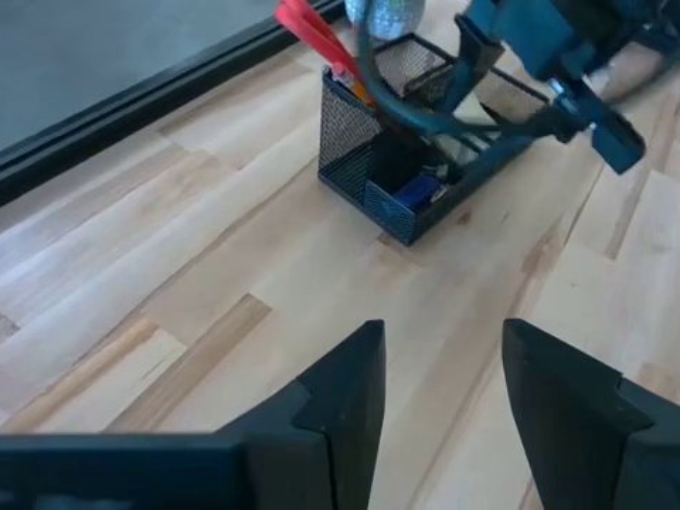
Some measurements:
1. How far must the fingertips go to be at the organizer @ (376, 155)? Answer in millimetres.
294
